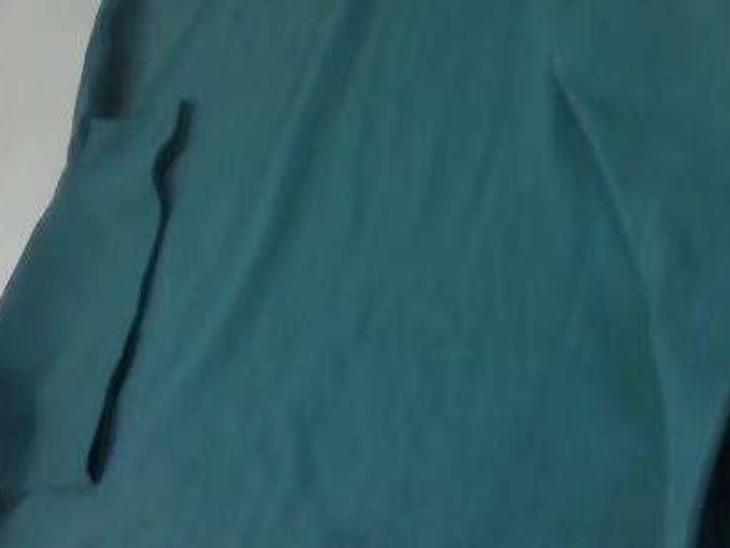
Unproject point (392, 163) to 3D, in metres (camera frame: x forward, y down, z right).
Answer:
(0.371, -0.038, 0.009)

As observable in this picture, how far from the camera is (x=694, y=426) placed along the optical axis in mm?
233

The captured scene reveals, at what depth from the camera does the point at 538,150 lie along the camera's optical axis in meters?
0.312

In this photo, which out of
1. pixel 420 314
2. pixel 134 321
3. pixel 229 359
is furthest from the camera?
pixel 134 321

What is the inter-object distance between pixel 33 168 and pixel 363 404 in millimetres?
431

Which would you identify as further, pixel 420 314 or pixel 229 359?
pixel 229 359

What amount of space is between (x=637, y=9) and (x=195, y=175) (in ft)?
0.810

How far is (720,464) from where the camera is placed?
230 millimetres

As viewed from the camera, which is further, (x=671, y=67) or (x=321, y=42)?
(x=321, y=42)

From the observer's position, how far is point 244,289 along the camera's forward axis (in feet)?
1.373

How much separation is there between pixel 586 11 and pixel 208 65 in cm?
25.5

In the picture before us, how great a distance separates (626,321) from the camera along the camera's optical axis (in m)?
0.265

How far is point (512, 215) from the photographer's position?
0.311 metres

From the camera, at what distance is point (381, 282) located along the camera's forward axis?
13.79 inches

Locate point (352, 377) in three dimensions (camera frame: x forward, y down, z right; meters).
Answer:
(0.345, 0.033, -0.004)

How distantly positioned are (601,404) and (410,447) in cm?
6.9

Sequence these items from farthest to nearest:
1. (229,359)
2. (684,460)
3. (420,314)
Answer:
(229,359) → (420,314) → (684,460)

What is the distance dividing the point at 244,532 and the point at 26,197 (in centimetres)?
39.0

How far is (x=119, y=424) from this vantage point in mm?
457

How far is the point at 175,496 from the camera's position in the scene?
402 millimetres

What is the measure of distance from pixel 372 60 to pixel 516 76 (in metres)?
0.088

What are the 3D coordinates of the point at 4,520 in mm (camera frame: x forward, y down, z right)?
(506, 109, -159)

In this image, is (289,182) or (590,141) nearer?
(590,141)
